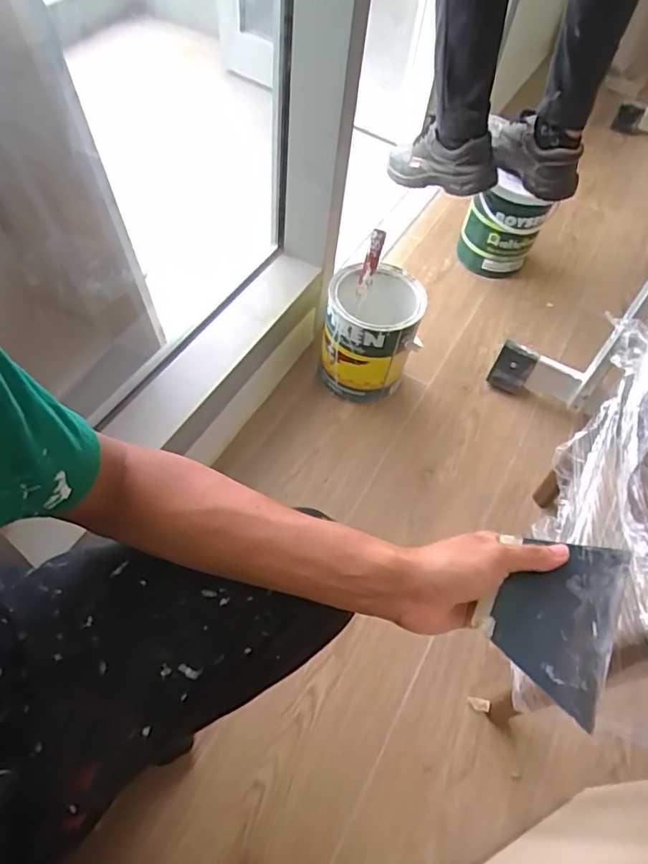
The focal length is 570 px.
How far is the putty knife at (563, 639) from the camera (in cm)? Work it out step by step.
Edge pixels: (586, 546), (586, 732)
Real size across the line of sight ≈ 14.3 cm
Apparent size = 732 - 546 = 186 px
Depth = focal length * real size / apparent size = 570 * 14.3 / 186 = 43.8 cm
